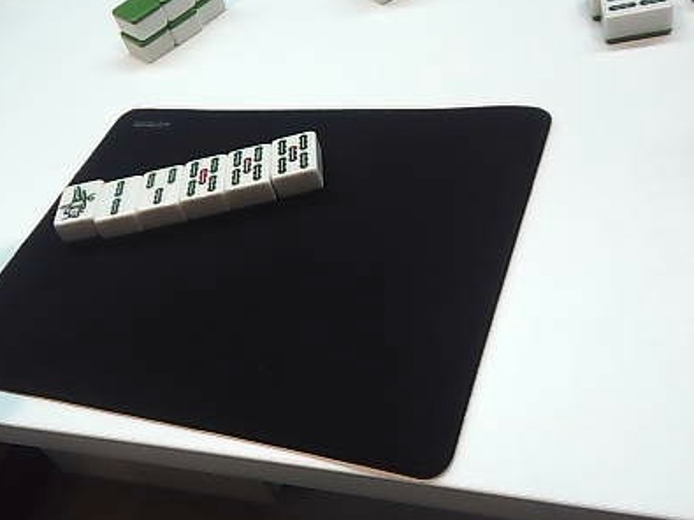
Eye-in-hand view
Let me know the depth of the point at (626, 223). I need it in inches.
18.6 inches
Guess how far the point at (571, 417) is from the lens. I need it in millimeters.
397 millimeters
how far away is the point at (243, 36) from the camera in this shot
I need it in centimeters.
74.1 centimeters
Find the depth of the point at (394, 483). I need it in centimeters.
39.5 centimeters
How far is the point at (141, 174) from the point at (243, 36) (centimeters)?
19.3 centimeters
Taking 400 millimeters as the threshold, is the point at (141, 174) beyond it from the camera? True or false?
true
